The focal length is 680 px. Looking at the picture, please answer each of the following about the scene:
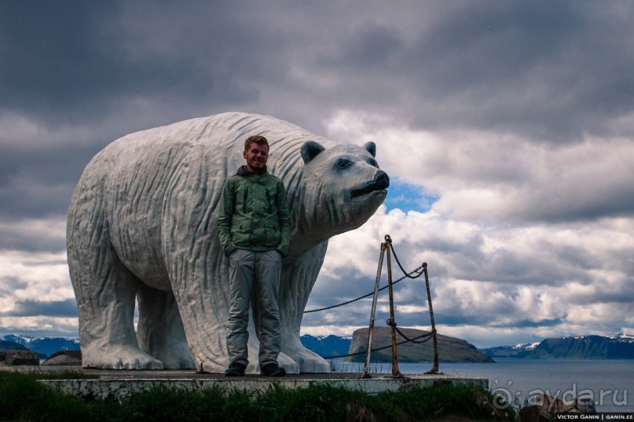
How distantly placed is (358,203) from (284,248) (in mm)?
1007

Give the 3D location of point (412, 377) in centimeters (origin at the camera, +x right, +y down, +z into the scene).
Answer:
(102, 180, 733)

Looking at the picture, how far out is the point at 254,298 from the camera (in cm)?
820

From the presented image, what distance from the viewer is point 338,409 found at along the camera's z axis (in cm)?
573

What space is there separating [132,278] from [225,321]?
9.41 ft

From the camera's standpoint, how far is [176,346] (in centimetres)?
1083

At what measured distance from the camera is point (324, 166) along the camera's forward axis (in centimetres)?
774

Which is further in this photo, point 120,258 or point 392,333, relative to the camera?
point 120,258

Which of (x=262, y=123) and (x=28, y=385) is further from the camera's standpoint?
(x=262, y=123)

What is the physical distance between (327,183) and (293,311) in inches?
86.9

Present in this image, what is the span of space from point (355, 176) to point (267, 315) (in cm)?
181

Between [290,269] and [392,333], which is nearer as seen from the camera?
[392,333]

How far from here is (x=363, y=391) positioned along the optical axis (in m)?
6.63

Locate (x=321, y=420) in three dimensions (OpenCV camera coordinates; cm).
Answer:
(4, 173, 561)

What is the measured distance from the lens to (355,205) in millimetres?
7555

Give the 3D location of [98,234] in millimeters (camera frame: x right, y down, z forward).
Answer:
(-3198, 339, 9977)

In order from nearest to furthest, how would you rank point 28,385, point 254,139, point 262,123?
point 28,385 < point 254,139 < point 262,123

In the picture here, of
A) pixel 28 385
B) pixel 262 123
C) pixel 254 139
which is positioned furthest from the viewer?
pixel 262 123

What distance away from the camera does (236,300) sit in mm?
7043

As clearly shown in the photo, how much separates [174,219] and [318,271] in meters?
2.18

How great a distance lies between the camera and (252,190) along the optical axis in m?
7.11

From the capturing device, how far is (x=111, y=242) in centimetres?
993

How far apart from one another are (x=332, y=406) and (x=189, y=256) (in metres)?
3.17
